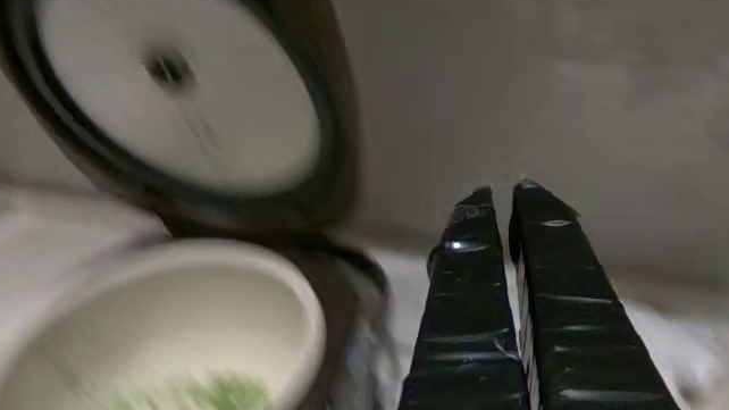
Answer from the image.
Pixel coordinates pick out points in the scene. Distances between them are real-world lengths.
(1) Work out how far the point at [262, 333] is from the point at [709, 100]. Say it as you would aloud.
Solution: Sixteen inches
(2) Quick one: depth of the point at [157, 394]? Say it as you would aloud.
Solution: Twenty-five inches
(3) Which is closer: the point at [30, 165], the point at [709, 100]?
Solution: The point at [709, 100]
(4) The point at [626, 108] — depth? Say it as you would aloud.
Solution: Twenty-four inches
